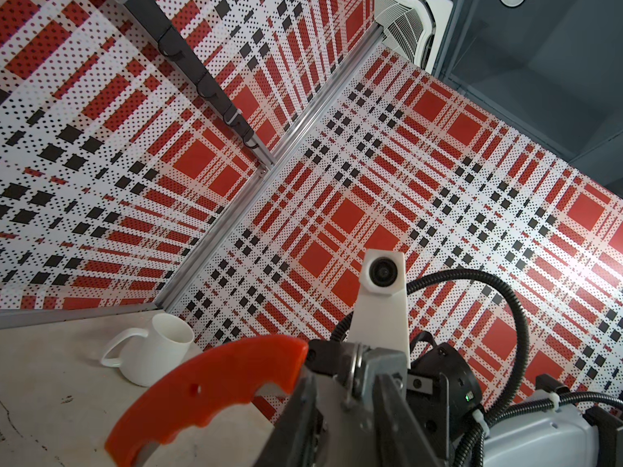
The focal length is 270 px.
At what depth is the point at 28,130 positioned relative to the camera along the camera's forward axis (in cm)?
39.2

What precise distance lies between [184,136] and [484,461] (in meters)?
0.63

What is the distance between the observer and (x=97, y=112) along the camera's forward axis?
42.7 cm

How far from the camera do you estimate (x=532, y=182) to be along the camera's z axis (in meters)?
0.65

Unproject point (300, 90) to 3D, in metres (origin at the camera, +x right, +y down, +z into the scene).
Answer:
(-0.023, -0.343, 0.720)

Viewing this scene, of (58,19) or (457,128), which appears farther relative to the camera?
(457,128)

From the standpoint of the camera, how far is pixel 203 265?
81.2cm

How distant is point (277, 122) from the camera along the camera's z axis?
72.5 centimetres

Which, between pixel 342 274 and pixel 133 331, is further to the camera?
pixel 342 274

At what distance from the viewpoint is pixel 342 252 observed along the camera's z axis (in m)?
0.73

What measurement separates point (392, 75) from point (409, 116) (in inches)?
5.17

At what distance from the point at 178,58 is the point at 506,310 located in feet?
2.59

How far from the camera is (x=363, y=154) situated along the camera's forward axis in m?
0.76

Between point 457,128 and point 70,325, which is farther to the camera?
point 457,128

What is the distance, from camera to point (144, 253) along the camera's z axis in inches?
26.48

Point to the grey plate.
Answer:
(350, 415)

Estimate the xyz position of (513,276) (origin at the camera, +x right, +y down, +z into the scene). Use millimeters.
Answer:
(505, 100, 631)

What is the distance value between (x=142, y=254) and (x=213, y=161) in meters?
0.25
